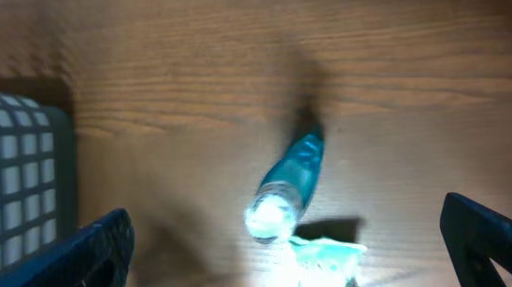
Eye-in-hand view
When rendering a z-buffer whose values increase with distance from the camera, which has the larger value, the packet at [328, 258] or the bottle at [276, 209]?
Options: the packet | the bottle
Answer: the packet
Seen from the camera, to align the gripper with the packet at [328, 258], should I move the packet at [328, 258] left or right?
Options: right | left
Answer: left
